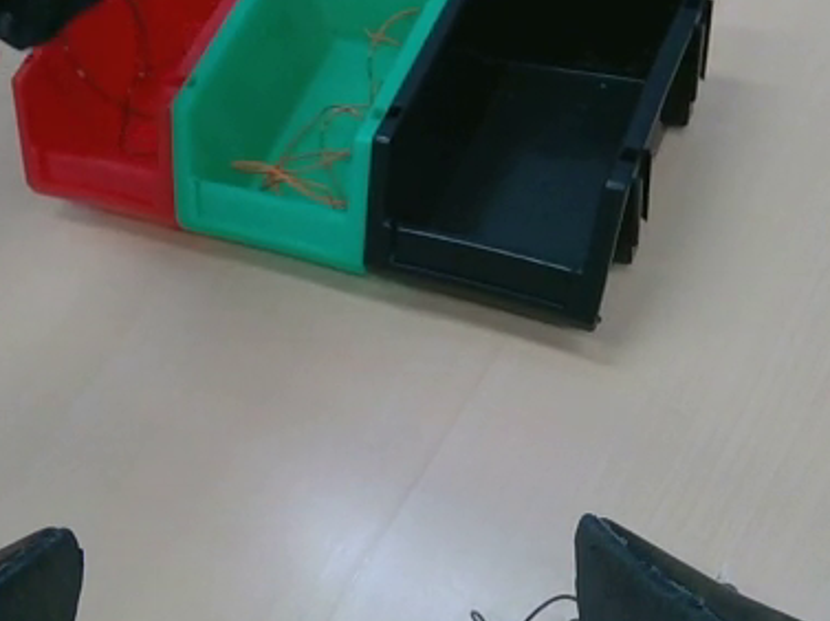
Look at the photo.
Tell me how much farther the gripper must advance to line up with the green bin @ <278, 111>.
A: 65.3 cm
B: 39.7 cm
B: 39.7 cm

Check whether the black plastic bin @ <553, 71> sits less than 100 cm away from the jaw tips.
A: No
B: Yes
B: Yes

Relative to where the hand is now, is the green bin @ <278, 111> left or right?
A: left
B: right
A: left

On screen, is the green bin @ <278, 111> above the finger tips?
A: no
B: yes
B: yes

